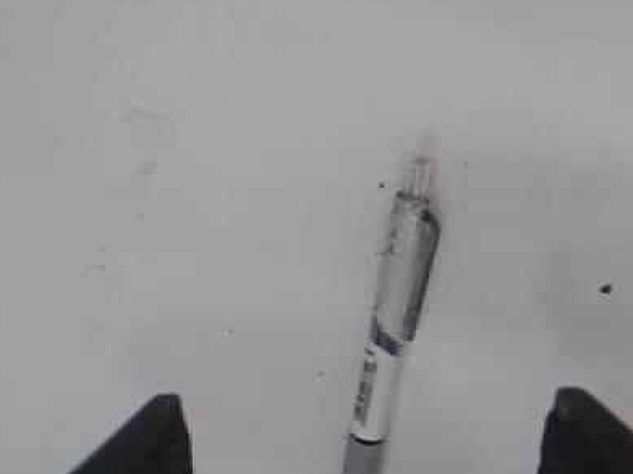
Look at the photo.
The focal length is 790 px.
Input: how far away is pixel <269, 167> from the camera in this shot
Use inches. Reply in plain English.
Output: About 10.3 inches from the camera.
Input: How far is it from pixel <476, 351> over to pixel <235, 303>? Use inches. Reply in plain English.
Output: Roughly 3.3 inches.
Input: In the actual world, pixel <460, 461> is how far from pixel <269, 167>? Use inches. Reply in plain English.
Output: They're about 4.6 inches apart.
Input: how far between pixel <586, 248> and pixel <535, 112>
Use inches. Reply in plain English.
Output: About 1.8 inches, straight-line.
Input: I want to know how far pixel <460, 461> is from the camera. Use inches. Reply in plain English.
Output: The camera is 10.5 inches from pixel <460, 461>.
